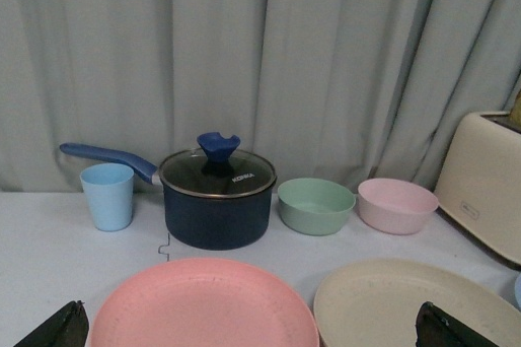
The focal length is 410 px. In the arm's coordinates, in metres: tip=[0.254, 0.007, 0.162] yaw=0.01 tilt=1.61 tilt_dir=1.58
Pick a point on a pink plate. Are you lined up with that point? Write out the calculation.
Pink plate: pixel (206, 340)
Going straight down, the gripper lands: below the image
Error right in the image ~ 0.000 m
Error up in the image ~ 0.244 m
Image right, in the arm's axes = (cos(yaw), sin(yaw)) = (cos(0.01), sin(0.01)) = (1.000, 0.010)
Image up, in the arm's axes = (-sin(yaw), cos(yaw)) = (-0.010, 1.000)
Move = error right * image right + error up * image up = 0.000 * (1.000, 0.010) + 0.244 * (-0.010, 1.000) = (-0.002, 0.244) m
Target = tip + move = (0.254, 0.007) + (-0.002, 0.244) = (0.252, 0.251) m
Distance to move = sqrt((-0.002)**2 + 0.244**2) = 0.244 m
Lined up (within 0.02 m)? 0.244 >= 0.02, so no
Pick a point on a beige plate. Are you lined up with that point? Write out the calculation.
Beige plate: pixel (389, 331)
Going straight down, the gripper lands: below the image
Error right in the image ~ 0.200 m
Error up in the image ~ 0.251 m
Image right, in the arm's axes = (cos(yaw), sin(yaw)) = (cos(0.01), sin(0.01)) = (1.000, 0.010)
Image up, in the arm's axes = (-sin(yaw), cos(yaw)) = (-0.010, 1.000)
Move = error right * image right + error up * image up = 0.200 * (1.000, 0.010) + 0.251 * (-0.010, 1.000) = (0.197, 0.253) m
Target = tip + move = (0.254, 0.007) + (0.197, 0.253) = (0.451, 0.260) m
Distance to move = sqrt(0.197**2 + 0.253**2) = 0.321 m
Lined up (within 0.02 m)? 0.321 >= 0.02, so no
